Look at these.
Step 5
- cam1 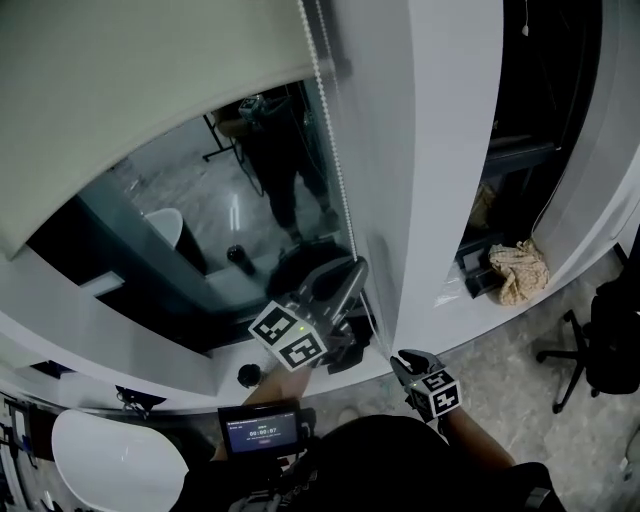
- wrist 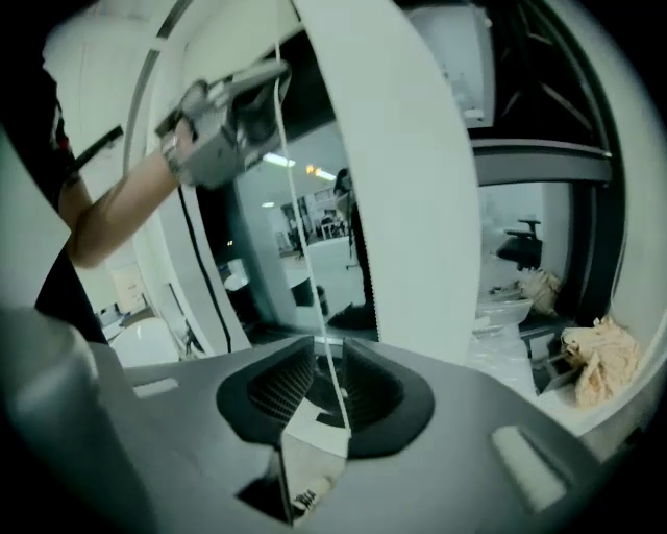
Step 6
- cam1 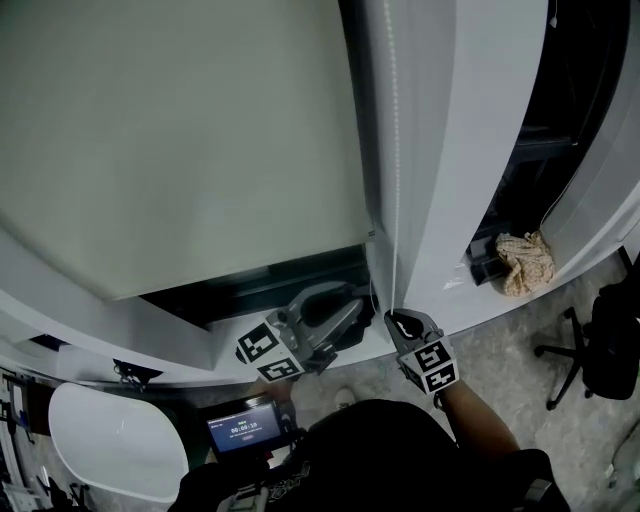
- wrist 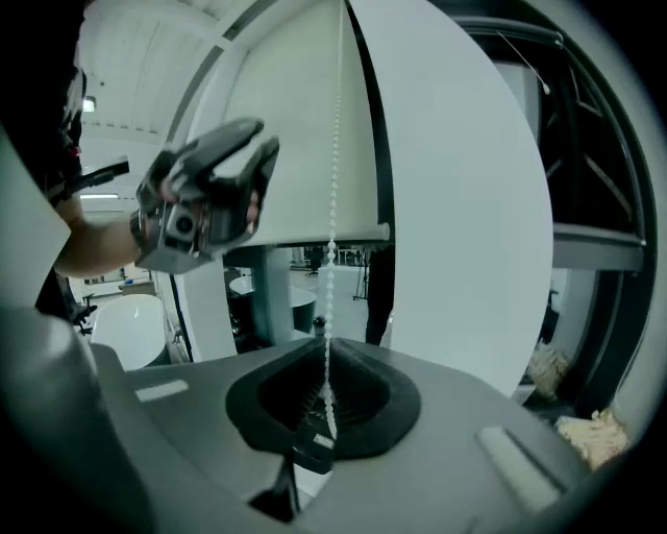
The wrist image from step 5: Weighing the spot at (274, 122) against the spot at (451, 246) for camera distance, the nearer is the spot at (451, 246).
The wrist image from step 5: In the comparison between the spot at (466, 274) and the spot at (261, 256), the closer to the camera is the spot at (466, 274).
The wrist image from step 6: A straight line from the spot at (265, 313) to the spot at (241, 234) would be 853mm long.
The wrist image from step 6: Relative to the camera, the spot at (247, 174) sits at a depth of 135mm.
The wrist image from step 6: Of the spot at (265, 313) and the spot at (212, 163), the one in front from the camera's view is the spot at (212, 163).
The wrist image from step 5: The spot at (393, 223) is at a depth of 114mm.
